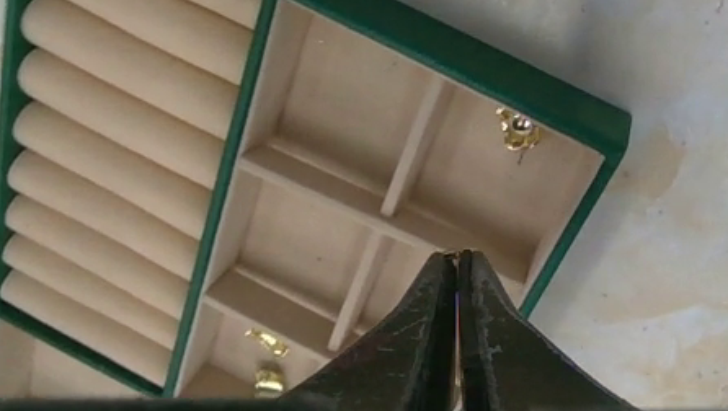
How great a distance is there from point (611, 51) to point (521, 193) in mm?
44

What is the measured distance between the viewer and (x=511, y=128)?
6.77 inches

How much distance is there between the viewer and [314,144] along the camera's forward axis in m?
0.200

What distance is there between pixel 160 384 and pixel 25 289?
0.175ft

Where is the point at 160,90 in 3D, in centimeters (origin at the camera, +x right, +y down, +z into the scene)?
(-5.1, -3.0, 19.2)

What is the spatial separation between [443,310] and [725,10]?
10.1 cm

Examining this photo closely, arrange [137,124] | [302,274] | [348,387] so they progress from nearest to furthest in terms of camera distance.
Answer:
[348,387] → [137,124] → [302,274]

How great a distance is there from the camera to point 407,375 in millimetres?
84

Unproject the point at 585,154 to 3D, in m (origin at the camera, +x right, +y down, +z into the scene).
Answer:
(0.055, -0.013, 0.169)

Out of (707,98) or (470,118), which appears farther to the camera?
(470,118)

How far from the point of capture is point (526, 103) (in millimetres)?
154

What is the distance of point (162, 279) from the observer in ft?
0.732

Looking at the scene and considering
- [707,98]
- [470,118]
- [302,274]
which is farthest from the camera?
[302,274]

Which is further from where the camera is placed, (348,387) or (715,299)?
(715,299)

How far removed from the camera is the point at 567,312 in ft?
0.654

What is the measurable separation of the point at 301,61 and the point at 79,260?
0.097 m

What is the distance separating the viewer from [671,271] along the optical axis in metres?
0.181

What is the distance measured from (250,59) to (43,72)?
0.220 feet

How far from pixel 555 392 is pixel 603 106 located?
10.5cm

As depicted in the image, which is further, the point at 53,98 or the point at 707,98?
the point at 53,98

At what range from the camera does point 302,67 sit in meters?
0.190

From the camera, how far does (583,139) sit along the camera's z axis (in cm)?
15.1

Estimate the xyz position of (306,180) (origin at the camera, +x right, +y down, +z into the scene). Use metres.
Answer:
(-0.014, -0.007, 0.187)
